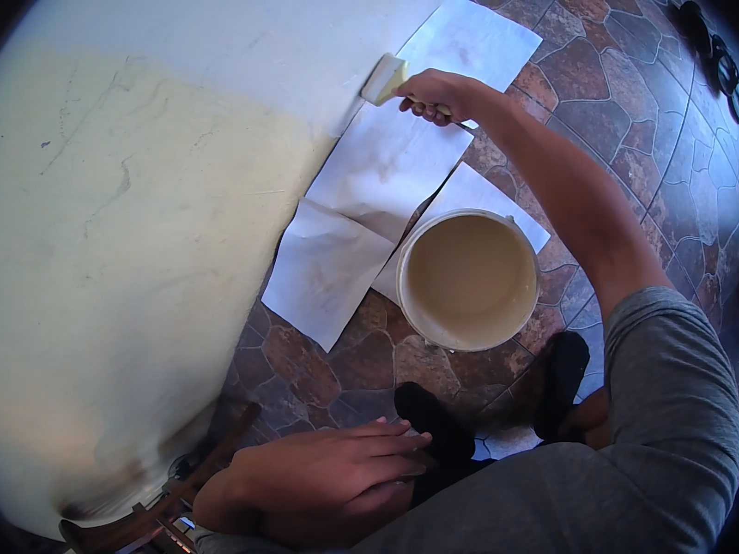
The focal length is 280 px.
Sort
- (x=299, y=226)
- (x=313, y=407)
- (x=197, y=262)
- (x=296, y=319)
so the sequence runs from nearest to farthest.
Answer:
(x=197, y=262) → (x=299, y=226) → (x=296, y=319) → (x=313, y=407)

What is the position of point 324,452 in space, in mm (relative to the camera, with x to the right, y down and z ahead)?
(-34, 132, 182)

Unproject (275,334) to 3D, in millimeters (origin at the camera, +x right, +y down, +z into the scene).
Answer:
(-238, 144, 682)

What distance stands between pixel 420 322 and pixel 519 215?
0.884ft

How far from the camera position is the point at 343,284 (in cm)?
58.4

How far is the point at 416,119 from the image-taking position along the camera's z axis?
45.7cm

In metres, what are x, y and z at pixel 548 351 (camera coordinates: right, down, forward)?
(0.371, 0.152, 0.486)

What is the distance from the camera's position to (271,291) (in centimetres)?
64.3

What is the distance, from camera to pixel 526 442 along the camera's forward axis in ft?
1.795

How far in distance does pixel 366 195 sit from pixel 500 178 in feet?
0.815

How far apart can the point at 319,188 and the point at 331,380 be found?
1.477 ft

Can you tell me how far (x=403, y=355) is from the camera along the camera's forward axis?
583 millimetres

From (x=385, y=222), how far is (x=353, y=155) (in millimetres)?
153

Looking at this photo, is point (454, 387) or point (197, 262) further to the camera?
point (454, 387)

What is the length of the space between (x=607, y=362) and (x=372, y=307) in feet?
1.517

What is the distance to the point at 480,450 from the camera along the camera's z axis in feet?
1.956

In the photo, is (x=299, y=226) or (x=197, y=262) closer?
(x=197, y=262)

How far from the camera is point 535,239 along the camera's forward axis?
0.441m

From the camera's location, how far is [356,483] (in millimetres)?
171

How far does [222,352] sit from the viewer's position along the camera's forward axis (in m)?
0.683

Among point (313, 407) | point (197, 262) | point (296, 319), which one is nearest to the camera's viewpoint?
point (197, 262)

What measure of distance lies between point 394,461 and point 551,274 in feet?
1.438

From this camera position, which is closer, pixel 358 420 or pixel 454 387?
pixel 454 387
